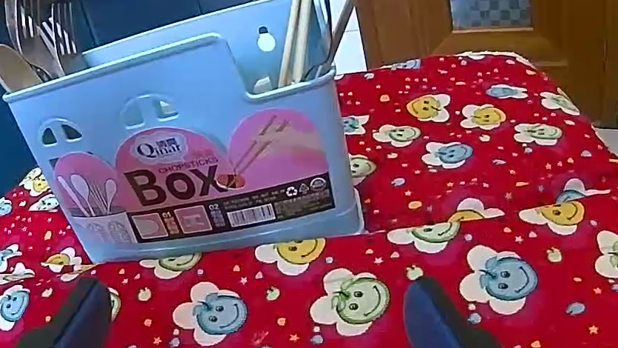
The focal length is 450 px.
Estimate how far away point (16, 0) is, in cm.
27.2
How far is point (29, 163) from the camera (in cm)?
72.8
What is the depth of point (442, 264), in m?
0.209
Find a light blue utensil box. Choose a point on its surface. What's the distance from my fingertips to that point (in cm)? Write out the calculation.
Where the fingertips would meet: at (259, 287), depth ≈ 12.9 cm
Light blue utensil box: at (157, 150), depth ≈ 23.7 cm
Ahead = object depth - fingertip depth = 23.7 - 12.9 = 10.8 cm
Right of the fingertips ≈ -5.3 cm
Down from the fingertips ≈ -4.3 cm
Total distance = sqrt(ahead^2 + right^2 + down^2) = sqrt(10.8^2 + (-5.3)^2 + (-4.3)^2) = 12.8 cm
